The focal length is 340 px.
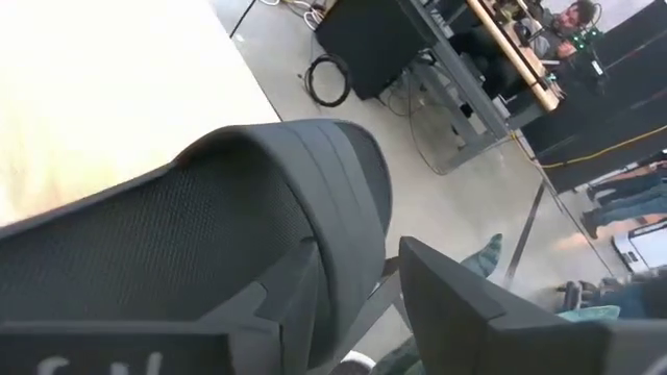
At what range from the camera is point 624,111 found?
316.4cm

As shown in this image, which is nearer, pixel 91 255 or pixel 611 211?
pixel 91 255

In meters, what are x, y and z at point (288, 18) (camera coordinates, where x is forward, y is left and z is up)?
(2.158, 0.278, 1.094)

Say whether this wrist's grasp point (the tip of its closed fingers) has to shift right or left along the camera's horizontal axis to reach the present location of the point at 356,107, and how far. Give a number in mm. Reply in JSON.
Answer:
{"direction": "right", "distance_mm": 153}

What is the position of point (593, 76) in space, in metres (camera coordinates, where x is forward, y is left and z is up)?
(2.496, -1.962, 0.837)

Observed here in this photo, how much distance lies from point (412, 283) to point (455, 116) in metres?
2.919

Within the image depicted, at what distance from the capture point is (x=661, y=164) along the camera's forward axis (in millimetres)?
3248

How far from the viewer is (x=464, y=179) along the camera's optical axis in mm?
2614

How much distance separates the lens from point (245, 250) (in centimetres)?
14.7

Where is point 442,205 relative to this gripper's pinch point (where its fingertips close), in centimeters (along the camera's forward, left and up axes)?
(214.7, -73.3, -9.8)

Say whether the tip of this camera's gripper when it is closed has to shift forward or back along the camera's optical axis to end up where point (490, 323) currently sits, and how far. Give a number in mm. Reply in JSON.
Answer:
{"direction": "back", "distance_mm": 51}

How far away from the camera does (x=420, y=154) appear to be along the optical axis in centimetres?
238.6

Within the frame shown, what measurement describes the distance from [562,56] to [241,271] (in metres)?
3.093

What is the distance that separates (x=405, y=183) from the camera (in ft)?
6.936

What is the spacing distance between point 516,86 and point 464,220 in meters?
0.955

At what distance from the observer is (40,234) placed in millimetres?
116

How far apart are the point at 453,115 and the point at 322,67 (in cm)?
125.9

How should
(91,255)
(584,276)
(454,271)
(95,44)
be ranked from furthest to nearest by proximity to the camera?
(584,276), (95,44), (91,255), (454,271)

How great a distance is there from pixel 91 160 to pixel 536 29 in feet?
9.122

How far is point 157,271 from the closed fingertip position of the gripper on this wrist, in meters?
0.083

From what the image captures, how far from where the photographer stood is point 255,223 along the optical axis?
149 mm

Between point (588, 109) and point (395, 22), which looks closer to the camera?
point (395, 22)

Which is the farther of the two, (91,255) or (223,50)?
(223,50)

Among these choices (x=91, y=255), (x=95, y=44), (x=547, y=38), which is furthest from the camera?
(x=547, y=38)

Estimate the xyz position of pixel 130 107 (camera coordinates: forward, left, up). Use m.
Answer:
(0.167, 0.100, 0.040)

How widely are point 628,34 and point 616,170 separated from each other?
49.71 inches

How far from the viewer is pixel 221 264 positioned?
5.63 inches
